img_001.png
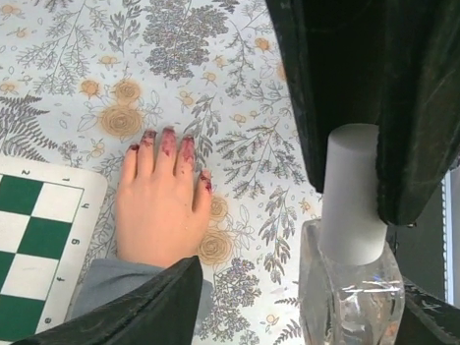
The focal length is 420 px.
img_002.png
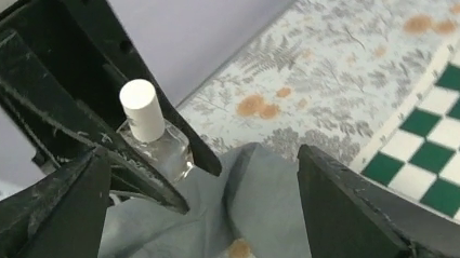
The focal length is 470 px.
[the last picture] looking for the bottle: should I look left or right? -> Left.
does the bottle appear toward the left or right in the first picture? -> Right.
